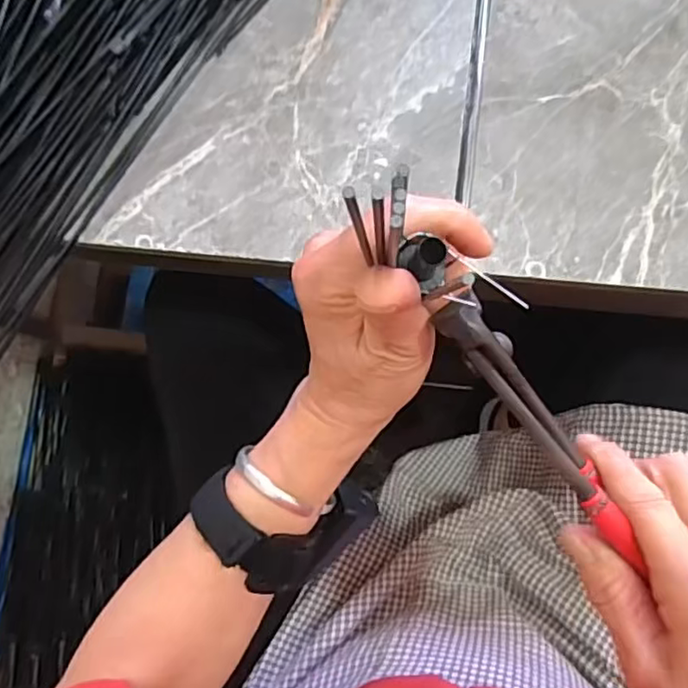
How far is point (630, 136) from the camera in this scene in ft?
1.248

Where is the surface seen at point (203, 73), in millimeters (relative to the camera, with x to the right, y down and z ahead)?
(-88, -172, 430)

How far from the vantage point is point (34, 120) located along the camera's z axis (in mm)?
415

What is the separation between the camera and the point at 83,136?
0.420 metres

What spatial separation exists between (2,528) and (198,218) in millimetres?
837

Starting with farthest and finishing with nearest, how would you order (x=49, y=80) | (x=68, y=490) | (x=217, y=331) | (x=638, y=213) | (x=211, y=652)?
1. (x=68, y=490)
2. (x=217, y=331)
3. (x=49, y=80)
4. (x=638, y=213)
5. (x=211, y=652)

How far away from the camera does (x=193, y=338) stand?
1.814 ft

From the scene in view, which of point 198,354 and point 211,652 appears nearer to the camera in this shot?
point 211,652

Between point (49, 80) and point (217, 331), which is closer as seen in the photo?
point (49, 80)

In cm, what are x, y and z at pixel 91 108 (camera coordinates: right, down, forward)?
(-15.4, -14.3, 41.8)

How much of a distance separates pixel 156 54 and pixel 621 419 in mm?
433

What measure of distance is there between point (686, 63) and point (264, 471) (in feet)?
1.146

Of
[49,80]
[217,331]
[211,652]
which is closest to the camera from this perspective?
[211,652]

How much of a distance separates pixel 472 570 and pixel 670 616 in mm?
317

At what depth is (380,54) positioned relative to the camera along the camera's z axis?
0.418 m

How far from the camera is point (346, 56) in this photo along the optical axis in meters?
0.421

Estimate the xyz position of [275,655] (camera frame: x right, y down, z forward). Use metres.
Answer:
(-0.051, 0.237, 0.466)

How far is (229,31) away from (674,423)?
43.2 cm

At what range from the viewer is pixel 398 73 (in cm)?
41.3

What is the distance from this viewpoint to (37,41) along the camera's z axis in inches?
16.14

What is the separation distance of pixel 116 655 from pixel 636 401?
40.8 cm

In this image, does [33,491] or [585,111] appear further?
[33,491]

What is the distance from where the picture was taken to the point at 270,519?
30.4 centimetres
